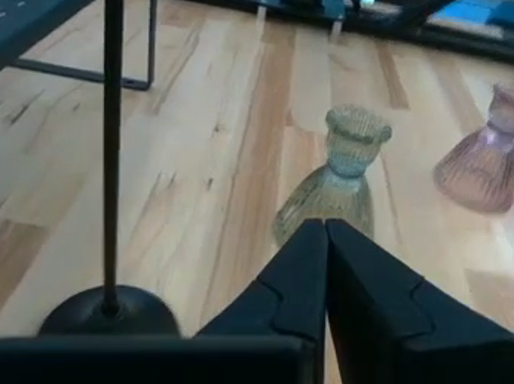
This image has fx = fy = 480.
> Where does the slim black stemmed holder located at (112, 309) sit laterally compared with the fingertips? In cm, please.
9.0 cm left.
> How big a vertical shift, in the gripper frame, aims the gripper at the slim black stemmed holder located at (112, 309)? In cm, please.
8.6 cm down.
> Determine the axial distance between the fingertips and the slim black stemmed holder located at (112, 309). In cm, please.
Approx. 9.0 cm.
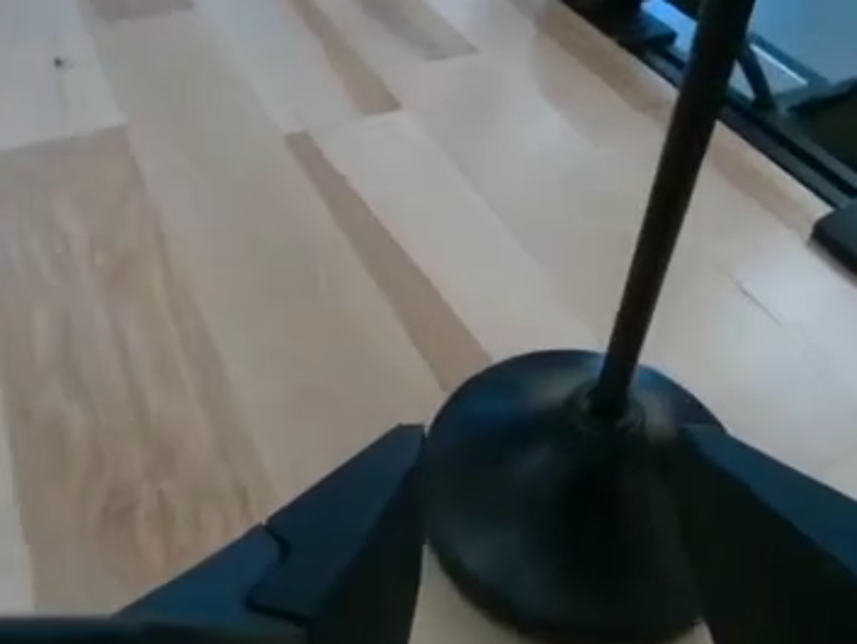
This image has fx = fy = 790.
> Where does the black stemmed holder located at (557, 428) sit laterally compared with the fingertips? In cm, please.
0.5 cm right.
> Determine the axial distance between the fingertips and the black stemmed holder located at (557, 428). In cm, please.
Approx. 4.9 cm.
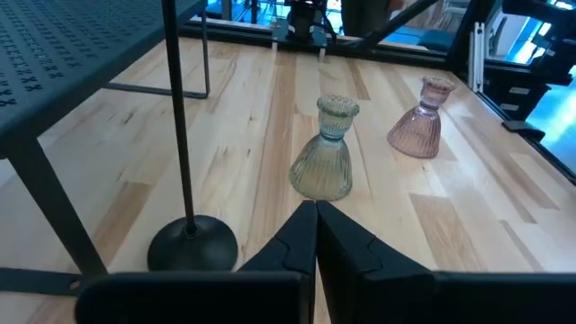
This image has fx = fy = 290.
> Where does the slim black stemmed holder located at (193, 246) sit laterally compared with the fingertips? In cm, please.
8.7 cm left.
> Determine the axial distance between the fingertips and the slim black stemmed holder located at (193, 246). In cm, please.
Approx. 9.5 cm.
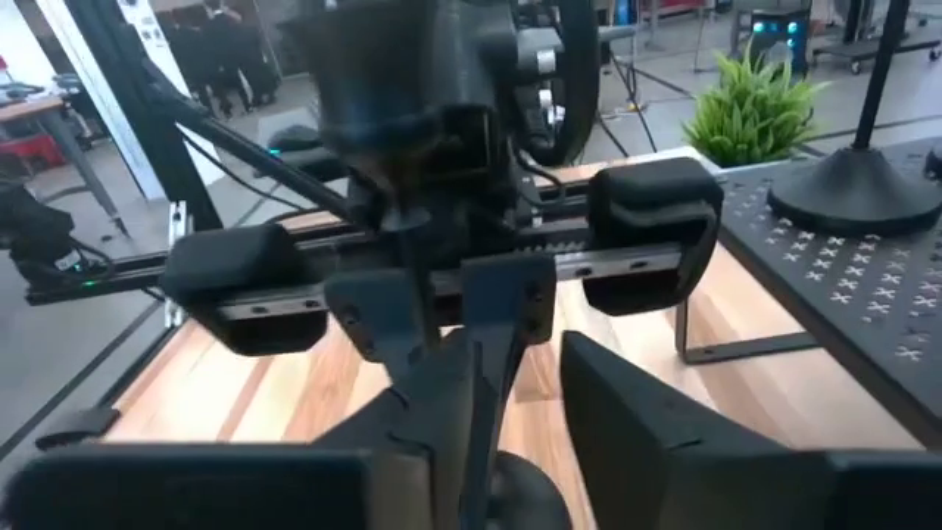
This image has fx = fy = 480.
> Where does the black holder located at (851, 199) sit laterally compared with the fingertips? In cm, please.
16.1 cm right.
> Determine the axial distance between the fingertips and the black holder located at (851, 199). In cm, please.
Approx. 11.5 cm.
